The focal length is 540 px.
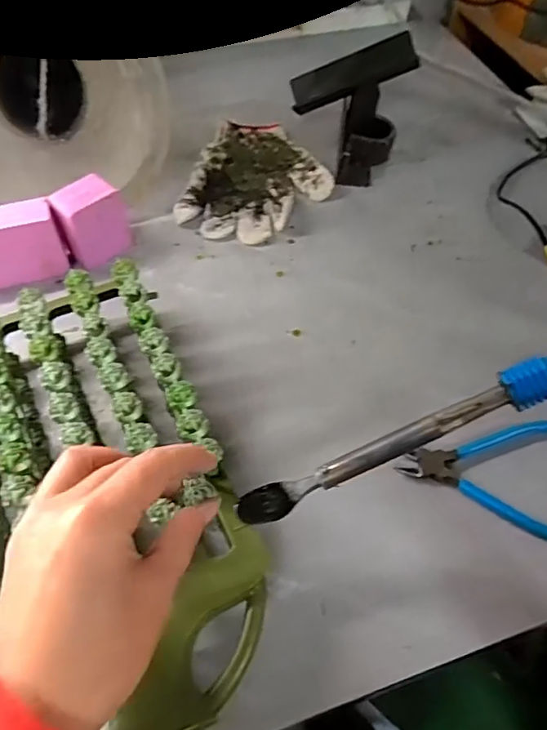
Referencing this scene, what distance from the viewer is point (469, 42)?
89.5 cm

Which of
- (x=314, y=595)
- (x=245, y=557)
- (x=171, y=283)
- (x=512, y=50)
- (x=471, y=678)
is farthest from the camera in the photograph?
(x=471, y=678)

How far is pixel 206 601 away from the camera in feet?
1.034

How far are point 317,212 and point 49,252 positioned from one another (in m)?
0.277

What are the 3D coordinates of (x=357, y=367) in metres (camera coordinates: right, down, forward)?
(0.072, 0.002, 0.472)

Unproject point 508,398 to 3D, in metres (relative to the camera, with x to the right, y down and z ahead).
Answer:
(0.131, 0.018, 0.304)

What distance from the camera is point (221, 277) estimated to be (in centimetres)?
53.1

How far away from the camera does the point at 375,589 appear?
37.3cm

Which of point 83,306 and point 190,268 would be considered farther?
point 190,268

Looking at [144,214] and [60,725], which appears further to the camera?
[144,214]

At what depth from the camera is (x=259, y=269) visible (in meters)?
0.537

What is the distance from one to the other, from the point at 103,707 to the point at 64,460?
0.370 ft

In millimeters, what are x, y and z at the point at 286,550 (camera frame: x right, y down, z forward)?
(9, 128, 375)

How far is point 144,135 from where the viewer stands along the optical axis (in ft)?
1.754

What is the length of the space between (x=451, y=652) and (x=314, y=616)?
0.093m

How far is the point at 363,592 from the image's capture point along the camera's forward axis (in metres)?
0.372

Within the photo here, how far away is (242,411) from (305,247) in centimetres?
20.3

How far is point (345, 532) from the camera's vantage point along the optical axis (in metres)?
0.385

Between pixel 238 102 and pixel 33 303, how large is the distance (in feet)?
1.338

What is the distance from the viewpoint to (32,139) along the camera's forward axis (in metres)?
0.588

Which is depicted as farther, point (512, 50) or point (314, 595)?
point (512, 50)

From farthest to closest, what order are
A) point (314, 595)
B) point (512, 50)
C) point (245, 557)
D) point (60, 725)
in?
point (512, 50) > point (314, 595) > point (245, 557) > point (60, 725)

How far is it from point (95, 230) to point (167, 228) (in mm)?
89
